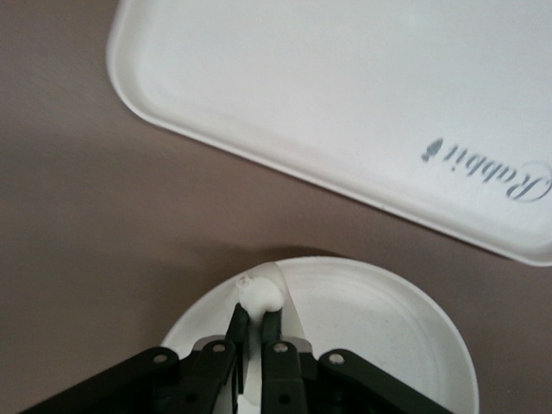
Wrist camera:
Quick one: depth of pixel (436, 347)?
That's 20.6 cm.
the depth at pixel (91, 270)?
Close to 20.6 cm.
What distance separates pixel (492, 18) from the camera?
Looks like 19.5 cm.
I'm wondering how far pixel (492, 18) is from pixel (436, 347).
About 20.0 cm apart.
